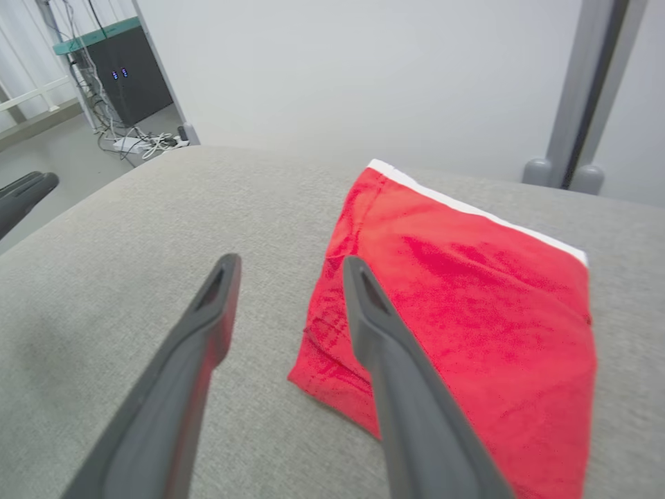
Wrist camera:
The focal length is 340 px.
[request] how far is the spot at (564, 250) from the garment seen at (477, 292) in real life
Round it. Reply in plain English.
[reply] Estimated: 9 cm.
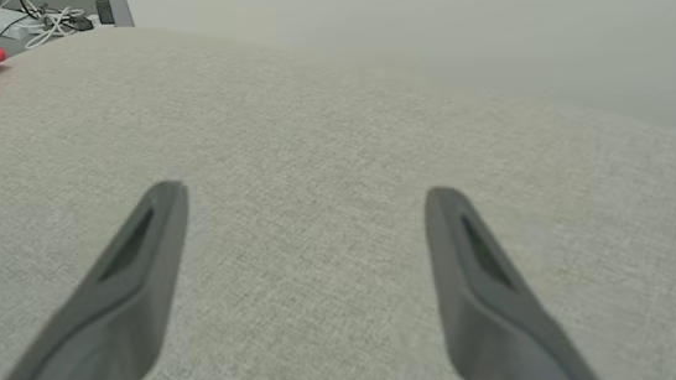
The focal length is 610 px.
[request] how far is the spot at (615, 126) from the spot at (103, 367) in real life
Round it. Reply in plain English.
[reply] Estimated: 34 cm.
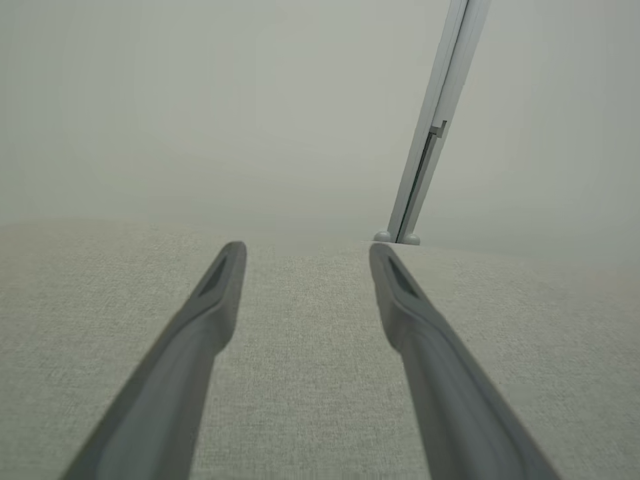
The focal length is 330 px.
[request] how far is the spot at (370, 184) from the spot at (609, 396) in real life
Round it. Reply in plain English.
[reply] Estimated: 53 cm.
